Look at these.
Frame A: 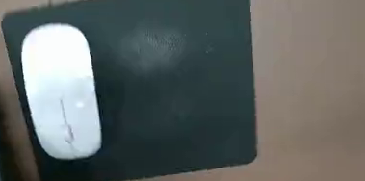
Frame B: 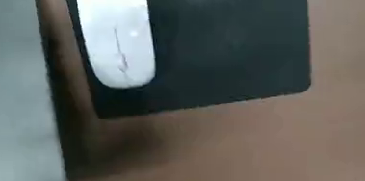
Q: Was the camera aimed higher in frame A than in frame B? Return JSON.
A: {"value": "yes"}
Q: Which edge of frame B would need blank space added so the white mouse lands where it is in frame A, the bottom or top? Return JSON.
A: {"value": "top"}
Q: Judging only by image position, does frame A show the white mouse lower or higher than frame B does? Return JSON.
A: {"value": "lower"}
